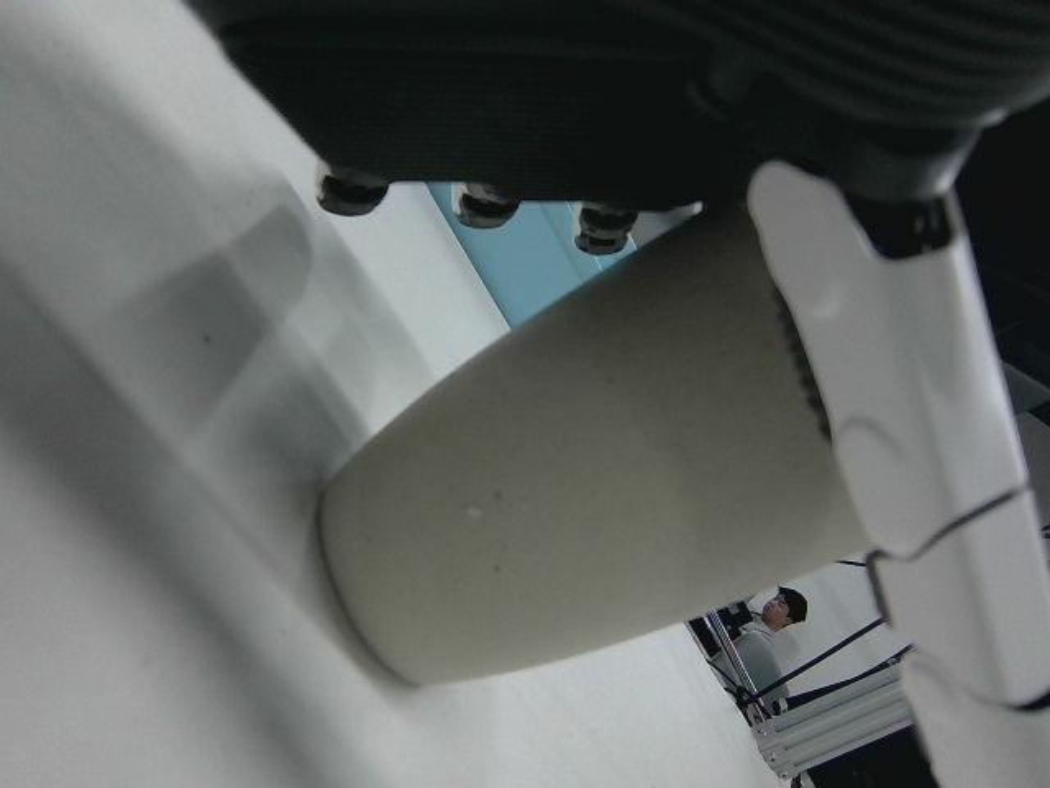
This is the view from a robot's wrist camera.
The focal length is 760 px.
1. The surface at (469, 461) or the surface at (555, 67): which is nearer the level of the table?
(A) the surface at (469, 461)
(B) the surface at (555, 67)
(A) the surface at (469, 461)
